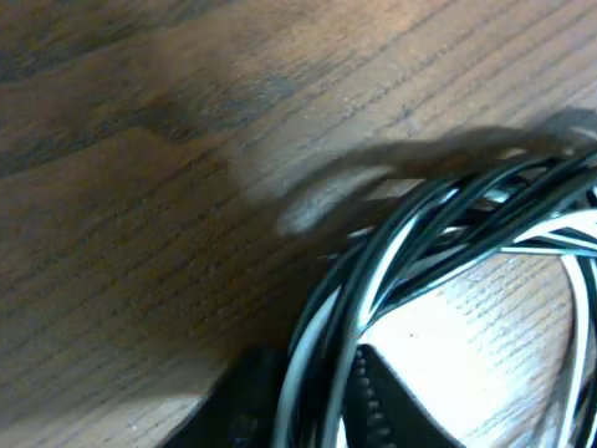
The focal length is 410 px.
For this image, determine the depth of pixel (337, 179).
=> About 3.6 inches
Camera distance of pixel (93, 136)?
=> About 3.1 inches
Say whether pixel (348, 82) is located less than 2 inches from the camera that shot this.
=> No
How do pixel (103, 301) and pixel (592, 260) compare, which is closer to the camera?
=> Pixel (103, 301)
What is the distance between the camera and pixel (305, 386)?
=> About 3.6 inches
